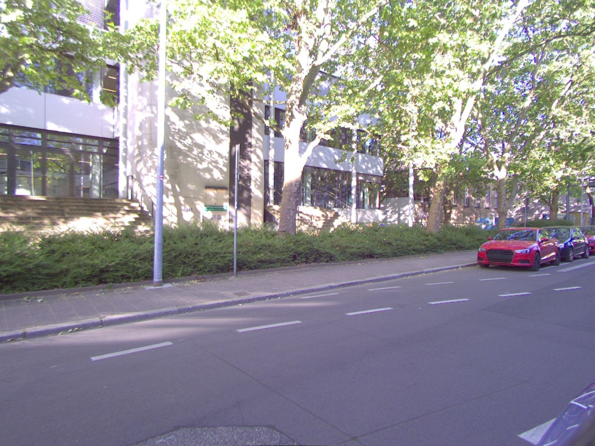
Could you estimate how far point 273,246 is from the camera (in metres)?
10.7

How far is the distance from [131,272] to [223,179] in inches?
426

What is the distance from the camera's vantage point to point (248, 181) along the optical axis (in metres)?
19.2

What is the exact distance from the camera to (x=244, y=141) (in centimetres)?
1905

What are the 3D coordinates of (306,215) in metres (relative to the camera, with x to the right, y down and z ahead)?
(0.53, -0.44, 21.20)

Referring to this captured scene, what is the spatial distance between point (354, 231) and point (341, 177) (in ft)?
76.7

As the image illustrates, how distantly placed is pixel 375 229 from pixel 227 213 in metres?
7.30

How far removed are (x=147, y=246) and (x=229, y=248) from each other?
204 centimetres

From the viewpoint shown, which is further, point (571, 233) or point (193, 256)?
point (571, 233)

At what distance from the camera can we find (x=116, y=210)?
14731 millimetres

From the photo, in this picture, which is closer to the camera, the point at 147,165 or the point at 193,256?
the point at 193,256

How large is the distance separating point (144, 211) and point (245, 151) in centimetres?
590

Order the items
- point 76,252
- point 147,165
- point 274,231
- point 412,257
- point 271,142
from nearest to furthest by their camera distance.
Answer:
point 76,252 → point 274,231 → point 412,257 → point 147,165 → point 271,142

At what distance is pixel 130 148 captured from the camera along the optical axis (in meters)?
16.9

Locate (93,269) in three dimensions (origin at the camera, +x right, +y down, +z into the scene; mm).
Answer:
(-4095, 899, 7313)

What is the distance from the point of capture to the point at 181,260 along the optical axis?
887 cm

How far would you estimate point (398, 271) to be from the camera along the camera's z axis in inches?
432

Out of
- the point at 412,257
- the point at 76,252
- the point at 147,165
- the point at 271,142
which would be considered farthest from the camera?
the point at 271,142

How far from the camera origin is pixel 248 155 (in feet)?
62.9

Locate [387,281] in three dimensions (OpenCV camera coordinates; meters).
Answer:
(2.37, 1.48, 9.83)

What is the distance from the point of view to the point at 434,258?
14.5 meters

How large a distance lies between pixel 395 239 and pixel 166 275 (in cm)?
933

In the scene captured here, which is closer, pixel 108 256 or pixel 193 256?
pixel 108 256
